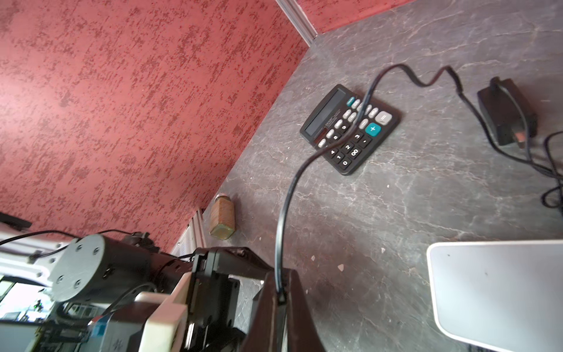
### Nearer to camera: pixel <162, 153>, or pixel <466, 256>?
pixel <466, 256>

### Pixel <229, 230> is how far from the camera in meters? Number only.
0.489

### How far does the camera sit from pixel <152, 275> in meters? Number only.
0.235

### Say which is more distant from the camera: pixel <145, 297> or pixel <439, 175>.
pixel <439, 175>

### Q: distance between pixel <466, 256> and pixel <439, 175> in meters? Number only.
0.094

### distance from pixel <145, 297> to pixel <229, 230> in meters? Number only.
0.329

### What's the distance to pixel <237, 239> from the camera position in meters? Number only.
0.475

